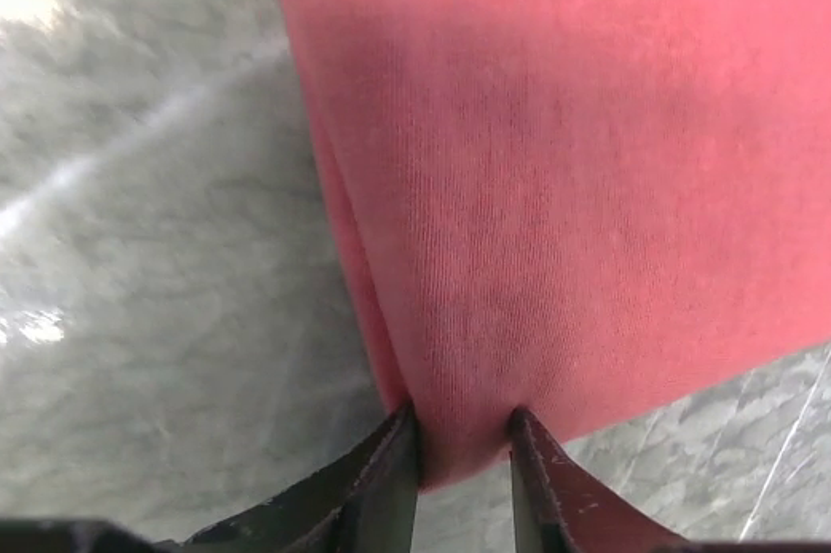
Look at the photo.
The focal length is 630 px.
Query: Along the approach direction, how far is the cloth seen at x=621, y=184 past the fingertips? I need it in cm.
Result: 3.0
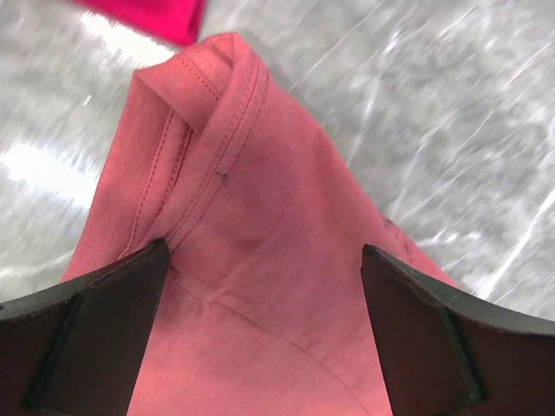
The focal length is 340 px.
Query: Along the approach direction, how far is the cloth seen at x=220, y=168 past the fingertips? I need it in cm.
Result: 1.8
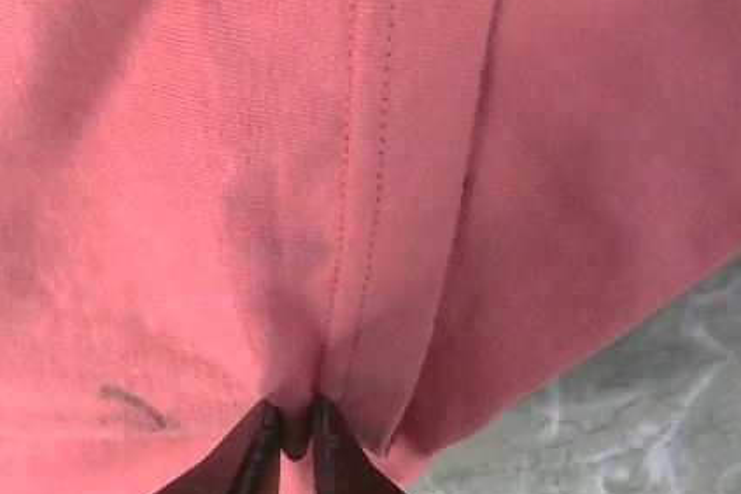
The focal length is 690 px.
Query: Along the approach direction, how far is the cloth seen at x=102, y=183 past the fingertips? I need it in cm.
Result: 2.2
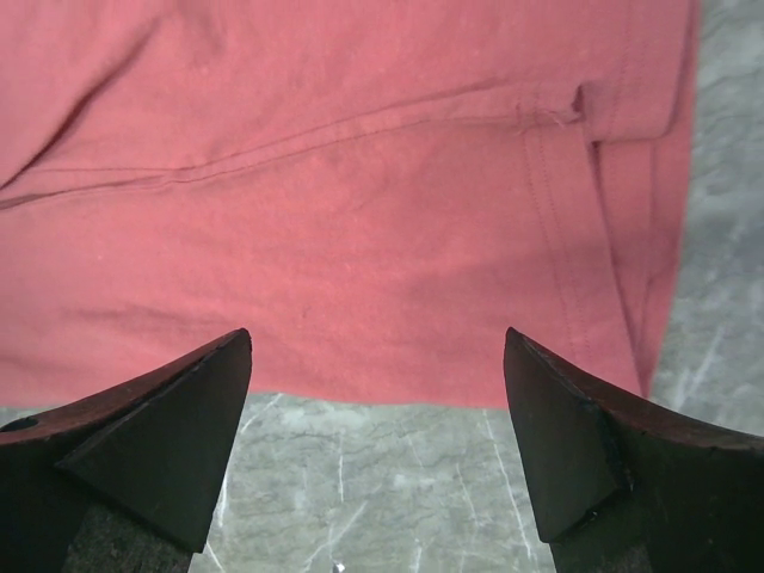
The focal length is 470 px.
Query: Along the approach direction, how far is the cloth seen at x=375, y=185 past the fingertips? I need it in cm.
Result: 9.3
